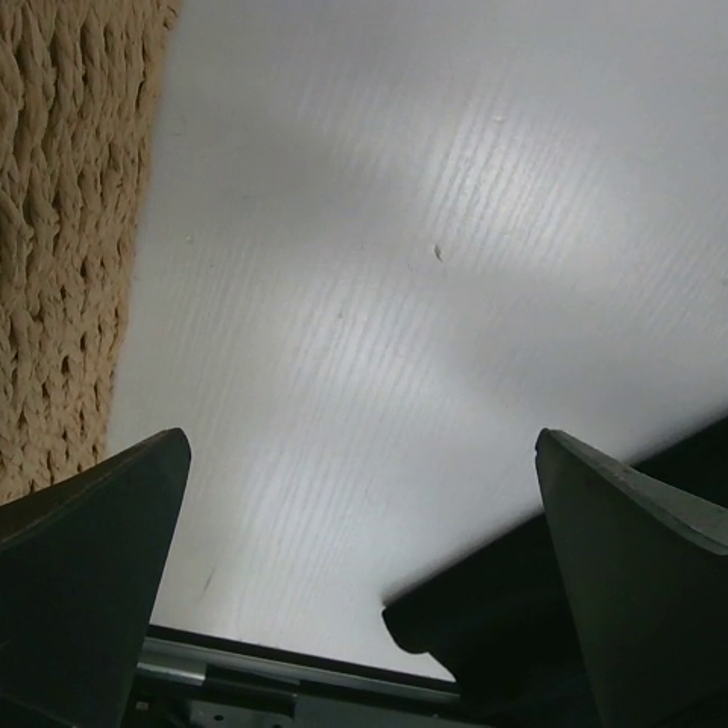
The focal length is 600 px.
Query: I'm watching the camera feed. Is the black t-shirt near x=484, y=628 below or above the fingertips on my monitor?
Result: The black t-shirt near x=484, y=628 appears below the fingertips in the 2D image.
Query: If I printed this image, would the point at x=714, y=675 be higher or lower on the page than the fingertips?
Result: The point at x=714, y=675 is lower in the image.
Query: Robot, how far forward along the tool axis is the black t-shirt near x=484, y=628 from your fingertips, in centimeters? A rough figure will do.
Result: Still 3 cm.
